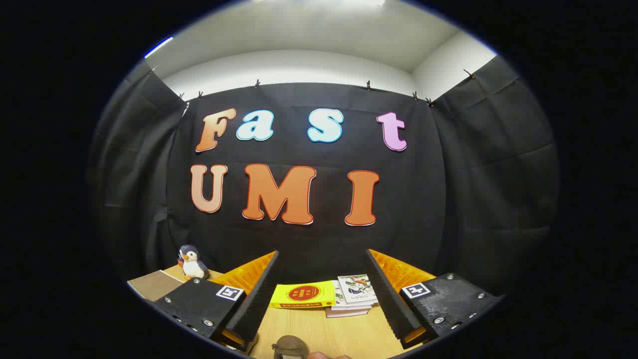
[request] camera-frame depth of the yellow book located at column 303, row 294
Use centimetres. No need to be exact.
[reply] 49 centimetres
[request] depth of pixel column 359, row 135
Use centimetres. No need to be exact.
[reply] 86 centimetres
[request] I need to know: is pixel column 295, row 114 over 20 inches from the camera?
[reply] yes
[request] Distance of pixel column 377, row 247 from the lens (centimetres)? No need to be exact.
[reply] 77 centimetres
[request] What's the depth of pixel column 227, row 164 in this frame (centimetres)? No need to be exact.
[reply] 82 centimetres
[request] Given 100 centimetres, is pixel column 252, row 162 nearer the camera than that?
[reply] yes
